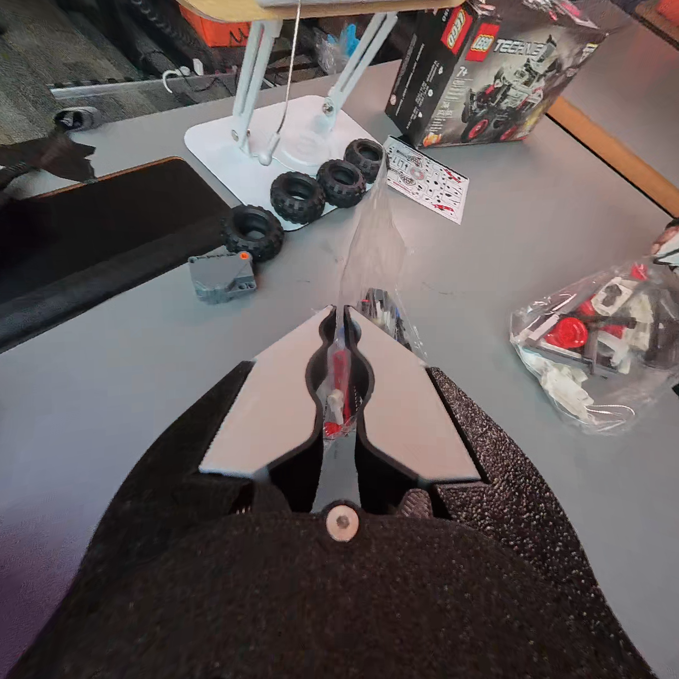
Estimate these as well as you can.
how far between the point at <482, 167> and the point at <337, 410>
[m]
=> roughly 0.471 meters
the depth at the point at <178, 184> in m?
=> roughly 0.282 meters
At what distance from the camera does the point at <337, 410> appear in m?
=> roughly 0.167 meters
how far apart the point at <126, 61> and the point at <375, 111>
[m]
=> roughly 1.657 meters
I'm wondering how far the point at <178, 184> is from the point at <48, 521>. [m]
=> roughly 0.285 meters
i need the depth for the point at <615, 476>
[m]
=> roughly 0.280 meters
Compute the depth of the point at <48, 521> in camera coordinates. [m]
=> roughly 0.166 meters
